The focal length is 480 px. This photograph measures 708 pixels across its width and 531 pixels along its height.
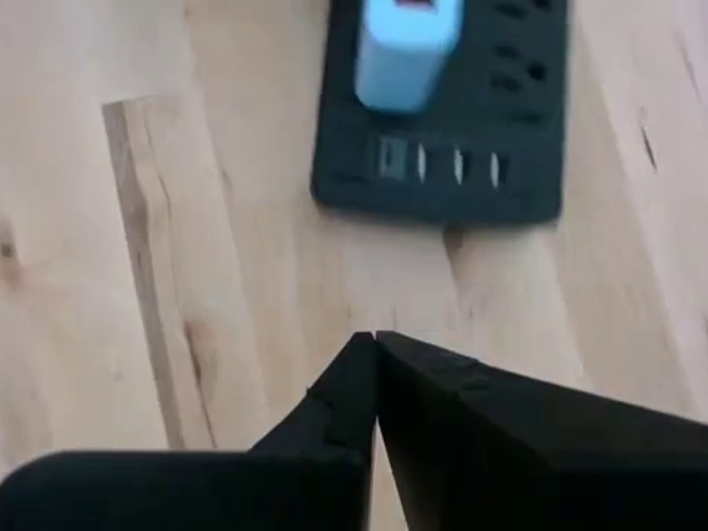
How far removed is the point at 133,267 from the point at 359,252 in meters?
0.095

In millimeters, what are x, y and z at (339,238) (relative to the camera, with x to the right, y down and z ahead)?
(-6, -12, 204)

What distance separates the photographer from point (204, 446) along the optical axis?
19.0 centimetres

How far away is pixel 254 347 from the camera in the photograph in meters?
0.196

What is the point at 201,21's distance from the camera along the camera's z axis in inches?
8.27

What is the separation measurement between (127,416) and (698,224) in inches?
10.09

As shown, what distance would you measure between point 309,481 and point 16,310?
206mm

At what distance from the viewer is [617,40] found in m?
0.225

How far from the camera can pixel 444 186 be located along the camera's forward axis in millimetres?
193

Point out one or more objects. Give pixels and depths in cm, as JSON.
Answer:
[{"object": "pale blue charger", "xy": [404, 61], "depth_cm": 16.2}]

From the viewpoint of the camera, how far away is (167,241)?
7.81 inches

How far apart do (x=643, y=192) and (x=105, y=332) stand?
0.782ft

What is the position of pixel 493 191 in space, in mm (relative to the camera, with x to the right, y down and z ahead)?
(55, -30, 194)

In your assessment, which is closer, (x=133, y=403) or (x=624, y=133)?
(x=133, y=403)

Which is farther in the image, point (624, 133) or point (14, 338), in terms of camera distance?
point (624, 133)

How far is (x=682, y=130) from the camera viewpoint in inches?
8.76

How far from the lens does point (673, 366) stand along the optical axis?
0.686 ft
